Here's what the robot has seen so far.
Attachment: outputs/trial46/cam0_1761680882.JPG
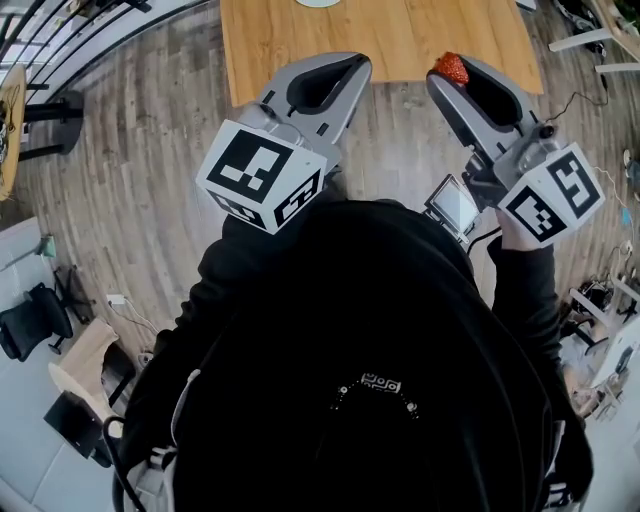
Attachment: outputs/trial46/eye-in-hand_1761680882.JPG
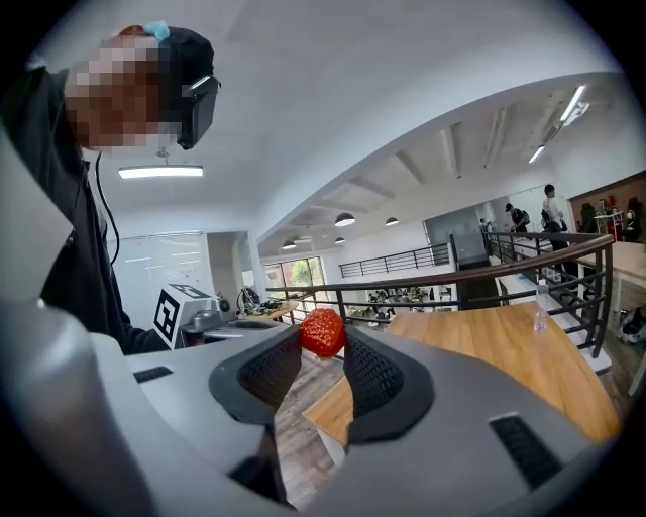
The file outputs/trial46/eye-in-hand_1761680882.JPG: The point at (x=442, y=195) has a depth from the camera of 4.39 m.
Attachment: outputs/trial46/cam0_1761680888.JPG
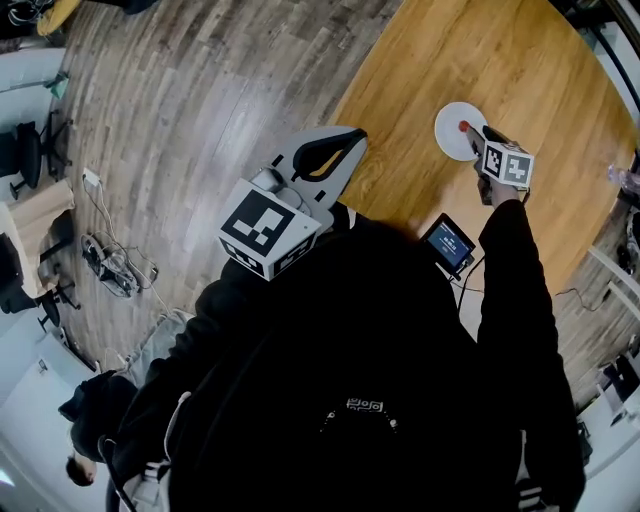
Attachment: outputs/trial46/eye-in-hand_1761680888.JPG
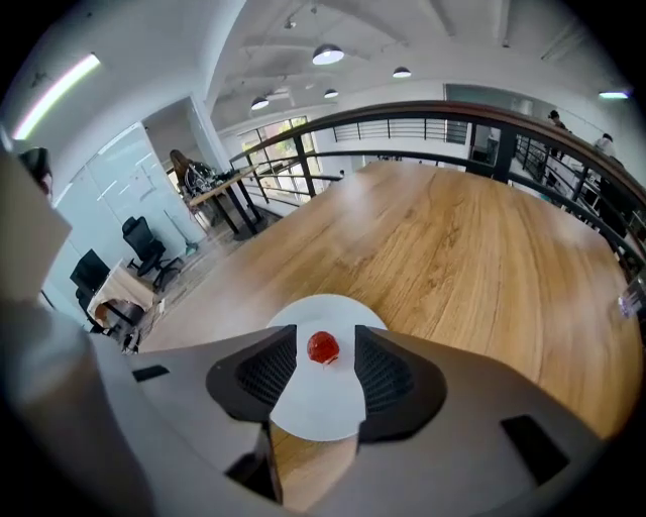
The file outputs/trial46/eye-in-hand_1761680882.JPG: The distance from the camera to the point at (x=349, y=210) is 5.60 m.
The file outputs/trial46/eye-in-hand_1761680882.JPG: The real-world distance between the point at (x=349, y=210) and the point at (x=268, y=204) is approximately 3.68 m.
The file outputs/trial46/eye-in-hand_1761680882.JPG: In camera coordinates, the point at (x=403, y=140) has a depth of 0.94 m.
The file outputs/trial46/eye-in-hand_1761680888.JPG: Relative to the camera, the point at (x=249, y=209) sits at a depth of 2.55 m.
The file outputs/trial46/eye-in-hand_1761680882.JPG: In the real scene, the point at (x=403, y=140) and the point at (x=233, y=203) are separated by 3.10 m, point to point.
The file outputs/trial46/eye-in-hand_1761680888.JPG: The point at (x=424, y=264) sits 0.18 m from the camera.
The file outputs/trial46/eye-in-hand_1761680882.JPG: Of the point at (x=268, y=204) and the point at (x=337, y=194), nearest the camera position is the point at (x=268, y=204).
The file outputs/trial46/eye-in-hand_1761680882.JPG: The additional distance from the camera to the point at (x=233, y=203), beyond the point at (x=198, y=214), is 0.45 m.
